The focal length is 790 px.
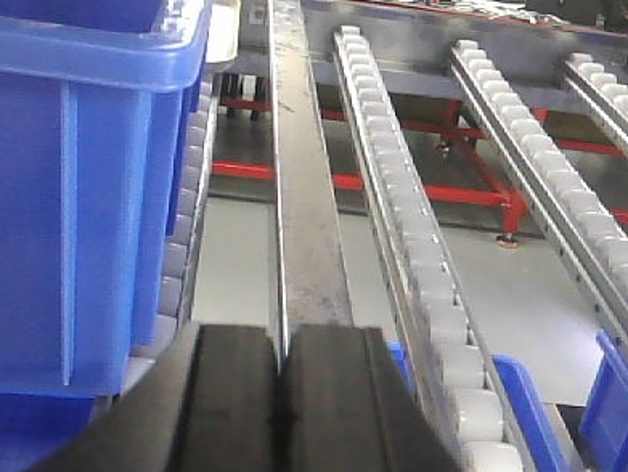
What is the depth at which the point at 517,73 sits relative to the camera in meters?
1.071

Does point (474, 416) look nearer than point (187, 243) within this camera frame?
Yes

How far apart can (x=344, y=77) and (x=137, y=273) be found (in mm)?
641

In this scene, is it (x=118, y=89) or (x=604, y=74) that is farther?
(x=604, y=74)

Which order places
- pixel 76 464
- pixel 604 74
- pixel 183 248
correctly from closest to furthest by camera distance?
pixel 76 464 < pixel 183 248 < pixel 604 74

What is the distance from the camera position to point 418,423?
0.311 feet

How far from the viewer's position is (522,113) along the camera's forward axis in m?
0.866

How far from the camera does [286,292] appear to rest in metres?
0.429

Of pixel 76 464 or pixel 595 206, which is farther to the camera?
pixel 595 206

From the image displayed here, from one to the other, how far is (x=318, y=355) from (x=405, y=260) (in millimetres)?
455

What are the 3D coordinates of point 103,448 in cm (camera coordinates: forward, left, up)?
(8.1, 2.2, -2.2)

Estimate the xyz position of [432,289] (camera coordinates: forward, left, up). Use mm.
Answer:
(523, -77, -35)

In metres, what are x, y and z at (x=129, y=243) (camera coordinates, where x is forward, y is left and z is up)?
(0.314, 0.074, -0.003)

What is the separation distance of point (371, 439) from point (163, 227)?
0.277m

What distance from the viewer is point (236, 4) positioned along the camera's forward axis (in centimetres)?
86.3

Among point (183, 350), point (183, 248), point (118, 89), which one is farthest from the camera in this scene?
point (183, 248)

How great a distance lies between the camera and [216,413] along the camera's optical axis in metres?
0.091

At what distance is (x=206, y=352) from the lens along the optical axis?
104 millimetres

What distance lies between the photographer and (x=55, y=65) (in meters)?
0.262

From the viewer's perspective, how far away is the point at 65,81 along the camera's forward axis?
0.269m

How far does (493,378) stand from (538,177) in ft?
1.146

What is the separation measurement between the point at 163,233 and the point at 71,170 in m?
0.074

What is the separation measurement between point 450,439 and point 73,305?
0.182m
